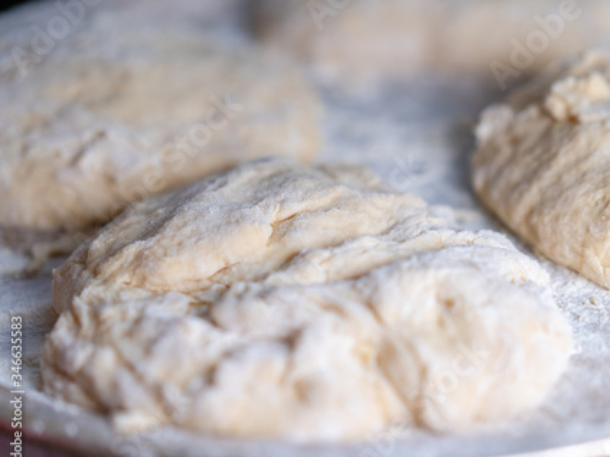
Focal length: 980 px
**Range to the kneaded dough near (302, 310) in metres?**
0.227 meters

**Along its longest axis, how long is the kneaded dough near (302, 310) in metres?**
0.120 meters

